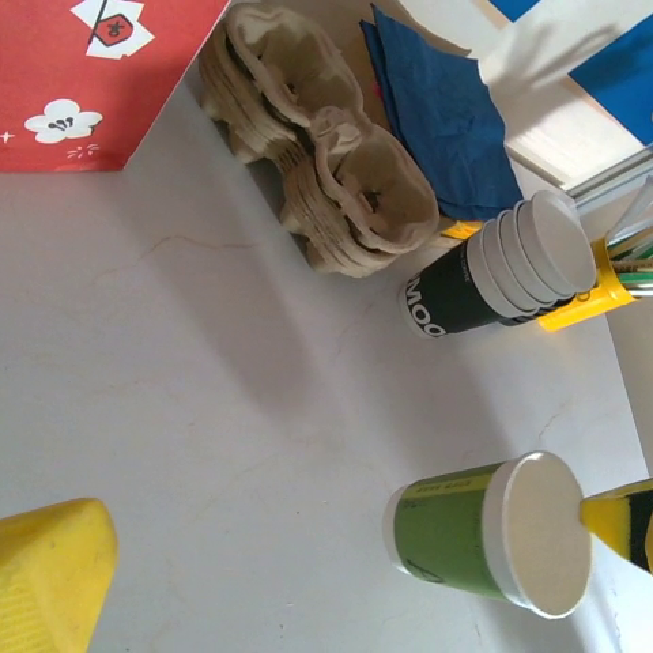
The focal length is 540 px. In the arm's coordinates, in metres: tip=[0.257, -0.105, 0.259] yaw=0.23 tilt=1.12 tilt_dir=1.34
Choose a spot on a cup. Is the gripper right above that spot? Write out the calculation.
Cup: at (495, 531)
Going straight down, the gripper lands at: (35, 581)
Gap right in the picture ~ 0.181 m
Gap up in the picture ~ 0.024 m
Picture right, in the arm's axes = (cos(yaw), sin(yaw)) = (cos(0.23), sin(0.23)) = (0.974, 0.228)
Picture up, in the arm's axes = (-sin(yaw), cos(yaw)) = (-0.228, 0.974)
Move = gap right * picture right + gap up * picture up = 0.181 * (0.974, 0.228) + 0.024 * (-0.228, 0.974) = (0.171, 0.065) m
Target = tip + move = (0.257, -0.105) + (0.171, 0.065) = (0.428, -0.040) m
Length of the move = sqrt(0.171**2 + 0.065**2) = 0.183 m
Lined up (within 0.02 m)? 0.183 >= 0.02, so no
